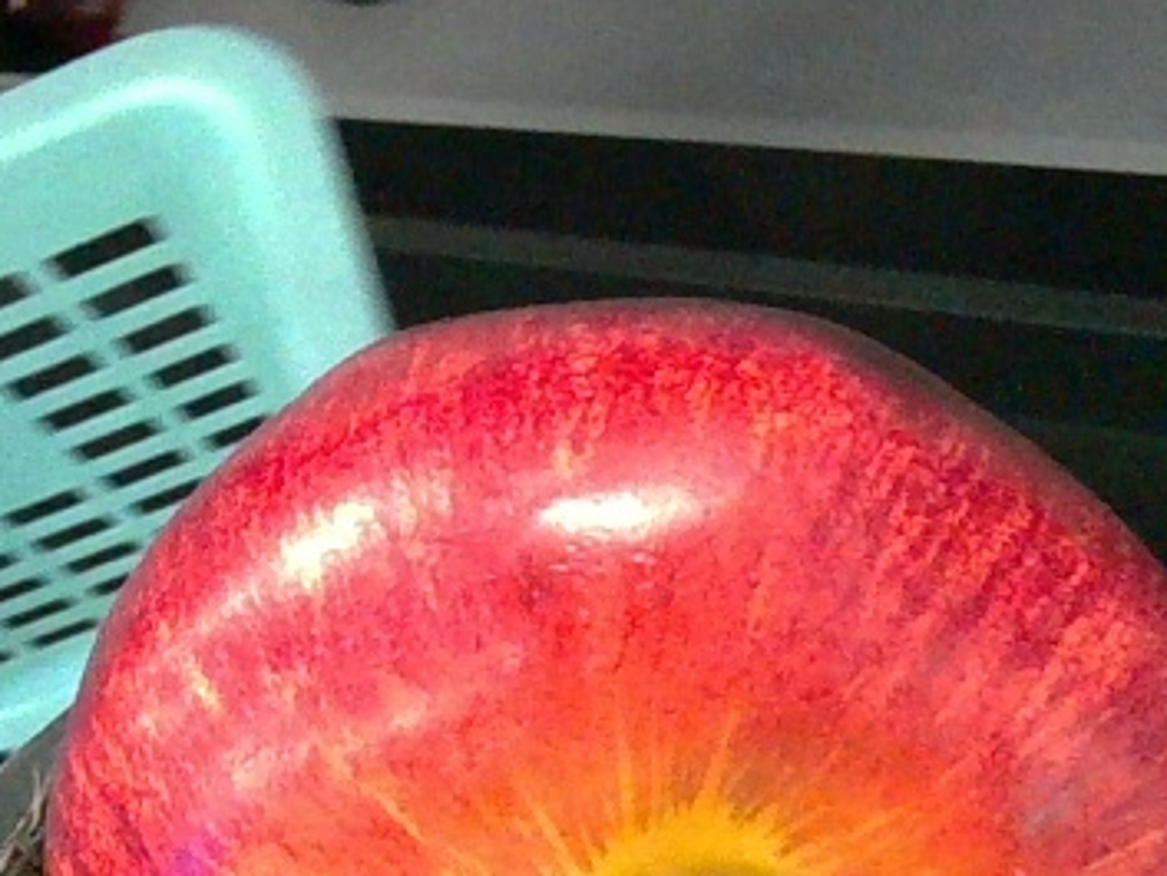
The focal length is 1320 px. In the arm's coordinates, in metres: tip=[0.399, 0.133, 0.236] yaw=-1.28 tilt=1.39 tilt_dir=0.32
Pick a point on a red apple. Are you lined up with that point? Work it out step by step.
Red apple: pixel (652, 778)
Going straight down, the gripper lands at: (623, 753)
Offset right in the image ≈ 0.004 m
Offset up in the image ≈ -0.023 m
Image right, in the arm's axes = (cos(yaw), sin(yaw)) = (cos(-1.28), sin(-1.28)) = (0.287, -0.958)
Image up, in the arm's axes = (-sin(yaw), cos(yaw)) = (0.958, 0.287)
Move = offset right × image right + offset up × image up = 0.004 × (0.287, -0.958) + (-0.023) × (0.958, 0.287) = (-0.021, -0.010) m
Goal = tip + move = (0.399, 0.133) + (-0.021, -0.010) = (0.378, 0.123) m
Length of the move = √((-0.021)² + (-0.010)²) = 0.023 m
Lined up (within 0.02 m)? 0.023 ≥ 0.02, so no
